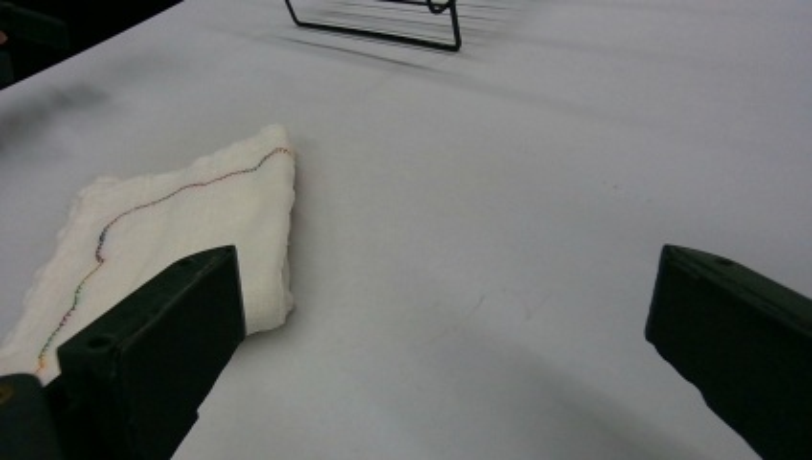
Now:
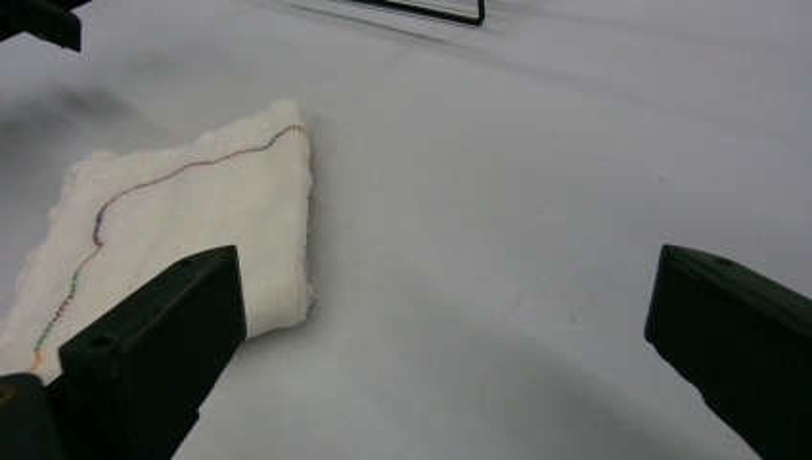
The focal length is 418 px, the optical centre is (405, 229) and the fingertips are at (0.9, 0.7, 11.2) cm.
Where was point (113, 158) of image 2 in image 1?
[117, 182]
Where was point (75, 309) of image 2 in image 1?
[76, 319]
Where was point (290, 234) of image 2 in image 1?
[271, 246]
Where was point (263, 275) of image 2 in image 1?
[245, 282]
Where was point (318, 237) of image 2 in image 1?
[299, 248]
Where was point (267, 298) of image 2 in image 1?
[247, 303]
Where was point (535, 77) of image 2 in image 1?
[506, 98]
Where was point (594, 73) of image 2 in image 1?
[563, 93]
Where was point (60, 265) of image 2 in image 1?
[65, 280]
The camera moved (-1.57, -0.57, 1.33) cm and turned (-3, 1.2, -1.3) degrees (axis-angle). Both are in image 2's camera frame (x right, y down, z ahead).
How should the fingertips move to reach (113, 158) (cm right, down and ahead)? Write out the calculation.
Match in image 1: (117, 182)
Lens distortion: small
Without the rotation = (117, 182) rotated by (3, -1.2, 1.3) degrees = (103, 152)
Disparity in x = 103 - 113 = -10 px
Pixels from centre = 103 - 405 = -302 px
Depth = (focal length * move right - pixels from centre * move ahead) / disparity = (418 * (-1.57) - (-302) * 1.33) / (-10) = (-656.26 - (-401.66)) / (-10) = -254.6 / (-10) = 25.5 cm
Right of the camera ~ -18.0 cm
Down from the camera ~ -4.4 cm
Offset = (right, down, depth) - fingertips = (-18.0, -4.4, 25.5) - (0.9, 0.7, 11.2) = (-18.9, -5.1, 14.3) cm
Between the fingers? no
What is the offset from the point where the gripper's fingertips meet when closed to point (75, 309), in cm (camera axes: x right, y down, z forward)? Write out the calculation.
Match in image 1: (76, 319)
Lens distortion: small
Without the rotation = (76, 319) rotated by (3, -1.2, 1.3) degrees = (63, 290)
Disparity in y = 290 - 309 = -19 px
Pixels from centre = 290 - 229 = 61 px
Depth = (focal length * move down - pixels from centre * move ahead) / disparity = (418 * (-0.57) - 61 * 1.33) / (-19) = (-238.26 - 81.13) / (-19) = -319.39 / (-19) = 16.8 cm
Right of the camera ~ -13.4 cm
Down from the camera ~ 3.3 cm
Offset = (right, down, depth) - fingertips = (-13.4, 3.3, 16.8) - (0.9, 0.7, 11.2) = (-14.3, 2.6, 5.6) cm
Between the fingers? no
